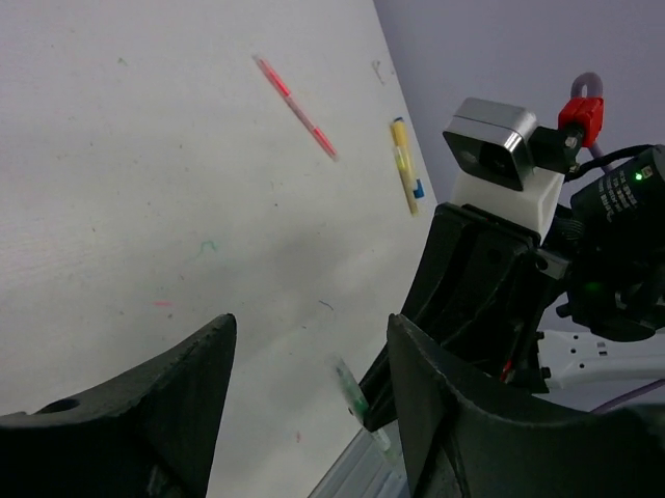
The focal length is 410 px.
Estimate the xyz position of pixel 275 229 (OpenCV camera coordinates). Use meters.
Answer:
(-0.060, -0.021, 0.386)

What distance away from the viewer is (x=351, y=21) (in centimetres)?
65.4

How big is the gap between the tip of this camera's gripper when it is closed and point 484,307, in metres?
0.103

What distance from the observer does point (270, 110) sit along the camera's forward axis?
42.3cm

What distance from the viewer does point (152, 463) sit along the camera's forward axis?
0.075m

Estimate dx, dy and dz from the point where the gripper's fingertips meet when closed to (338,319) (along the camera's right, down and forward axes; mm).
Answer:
(7, 47, 287)

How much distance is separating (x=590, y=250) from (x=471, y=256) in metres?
0.096

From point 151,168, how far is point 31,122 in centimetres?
7.3

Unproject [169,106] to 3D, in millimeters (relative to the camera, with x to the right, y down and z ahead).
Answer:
(-133, -115, 317)

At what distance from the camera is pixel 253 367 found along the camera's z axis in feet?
1.067

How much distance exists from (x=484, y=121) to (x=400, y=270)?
0.405m

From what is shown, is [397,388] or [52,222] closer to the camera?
[397,388]

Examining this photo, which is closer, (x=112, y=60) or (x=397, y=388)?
(x=397, y=388)

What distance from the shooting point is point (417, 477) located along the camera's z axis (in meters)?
0.098

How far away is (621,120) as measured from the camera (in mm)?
653

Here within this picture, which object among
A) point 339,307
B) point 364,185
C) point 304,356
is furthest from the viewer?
point 364,185

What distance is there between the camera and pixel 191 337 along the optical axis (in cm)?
11.6

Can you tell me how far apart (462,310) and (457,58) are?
685 mm

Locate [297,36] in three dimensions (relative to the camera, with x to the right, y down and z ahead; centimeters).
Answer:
(-5.2, -26.9, 50.1)

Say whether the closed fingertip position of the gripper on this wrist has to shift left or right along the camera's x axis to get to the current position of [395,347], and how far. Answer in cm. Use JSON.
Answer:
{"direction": "right", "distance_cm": 2.6}

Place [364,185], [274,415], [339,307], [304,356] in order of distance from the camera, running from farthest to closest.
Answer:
[364,185] → [339,307] → [304,356] → [274,415]

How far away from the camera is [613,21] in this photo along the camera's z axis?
63.0cm

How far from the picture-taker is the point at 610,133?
26.13 inches

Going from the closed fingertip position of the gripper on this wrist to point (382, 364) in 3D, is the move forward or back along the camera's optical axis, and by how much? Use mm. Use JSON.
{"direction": "forward", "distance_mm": 71}

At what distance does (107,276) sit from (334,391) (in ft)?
0.787

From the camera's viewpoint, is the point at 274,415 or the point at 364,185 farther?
the point at 364,185

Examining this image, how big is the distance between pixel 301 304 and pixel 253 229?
87 mm
